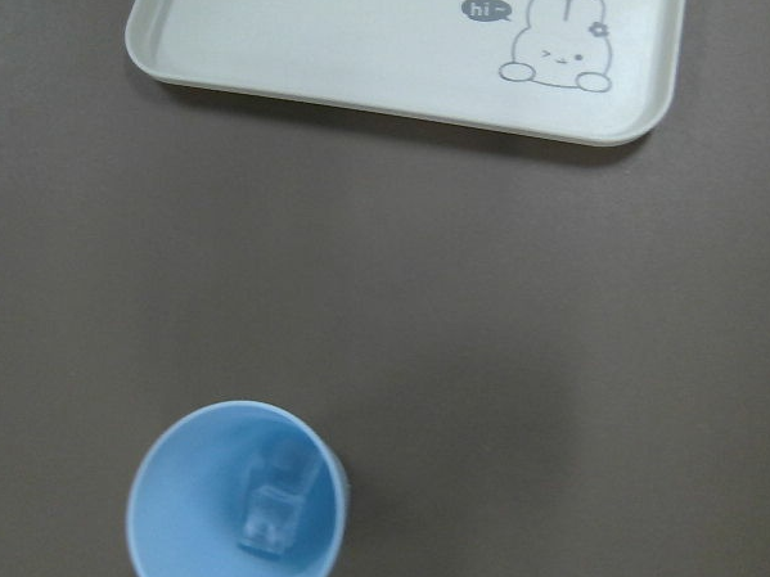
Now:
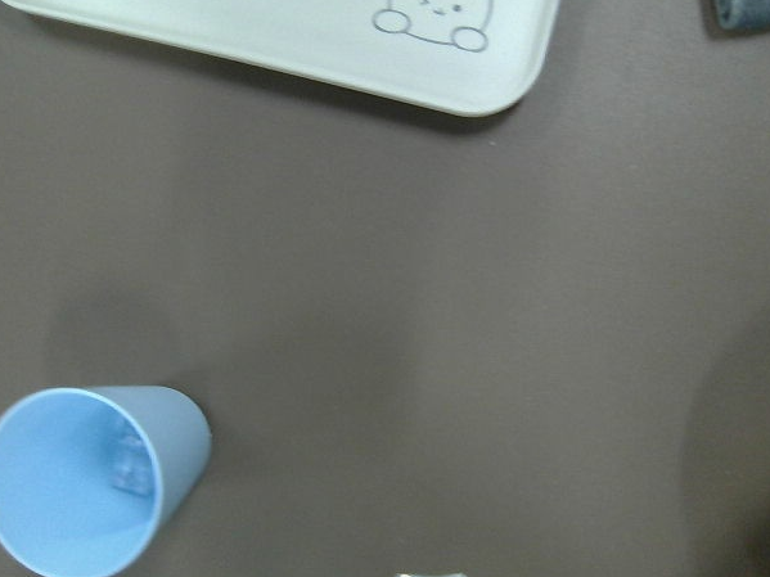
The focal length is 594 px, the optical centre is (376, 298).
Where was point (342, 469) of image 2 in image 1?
[499, 522]
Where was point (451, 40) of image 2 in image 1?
[576, 84]
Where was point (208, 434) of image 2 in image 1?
[348, 485]
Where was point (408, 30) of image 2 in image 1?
[533, 78]
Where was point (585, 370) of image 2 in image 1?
[762, 397]
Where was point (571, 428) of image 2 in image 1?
[757, 463]
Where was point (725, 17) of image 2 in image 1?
out of view
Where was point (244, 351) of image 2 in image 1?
[382, 392]
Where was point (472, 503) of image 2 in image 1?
[654, 557]
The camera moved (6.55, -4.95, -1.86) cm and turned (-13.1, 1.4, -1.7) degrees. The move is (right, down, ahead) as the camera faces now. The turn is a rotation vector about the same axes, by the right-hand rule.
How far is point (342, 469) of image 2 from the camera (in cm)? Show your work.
Same point in image 1: (499, 522)
Lens distortion: small
With the camera's turn undone = (499, 522) rotated by (13.1, -1.4, 1.7) degrees = (473, 379)
Shift in x = 473 - 342 = 131 px
Pixels from centre = 473 - 376 = 97 px
Depth = (focal length · move right - pixels from centre · move ahead) / shift = (594 · 6.55 - 97 · (-1.86)) / 131 = (3890.7 - (-180.42)) / 131 = 4071.12 / 131 = 31.1 cm
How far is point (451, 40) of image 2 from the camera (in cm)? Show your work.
Same point in image 1: (576, 84)
Lens distortion: small
With the camera's turn undone = (576, 84) rotated by (13.1, -1.4, 1.7) degrees = (592, -77)
Shift in x = 592 - 451 = 141 px
Pixels from centre = 592 - 376 = 216 px
Depth = (focal length · move right - pixels from centre · move ahead) / shift = (594 · 6.55 - 216 · (-1.86)) / 141 = (3890.7 - (-401.76)) / 141 = 4292.46 / 141 = 30.4 cm
